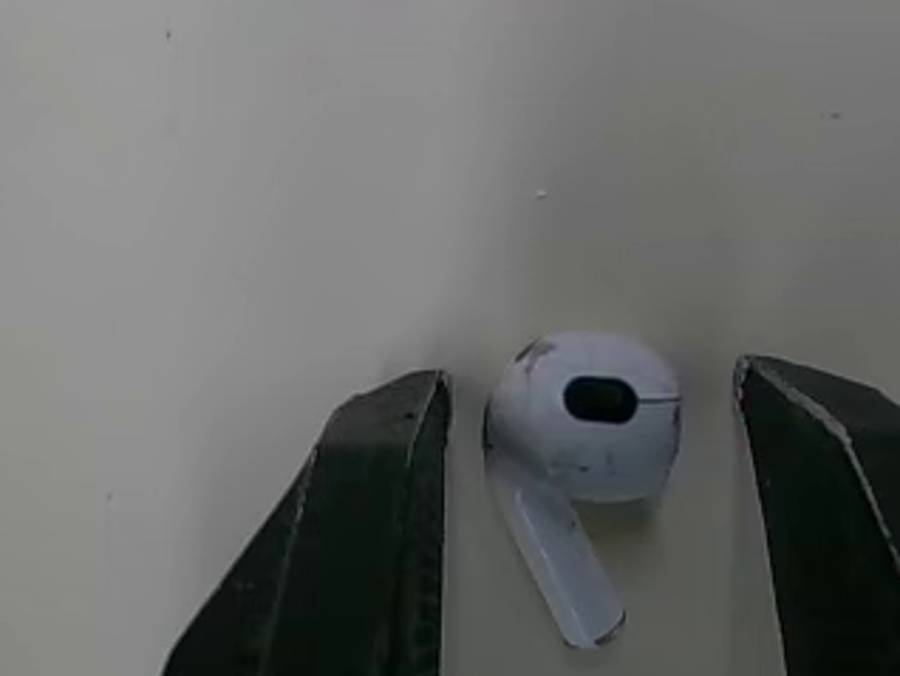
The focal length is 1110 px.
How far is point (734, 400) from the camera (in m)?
0.102
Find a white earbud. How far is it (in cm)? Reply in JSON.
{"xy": [581, 414], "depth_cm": 9.8}
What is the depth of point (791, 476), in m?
0.084
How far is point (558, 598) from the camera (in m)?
0.102
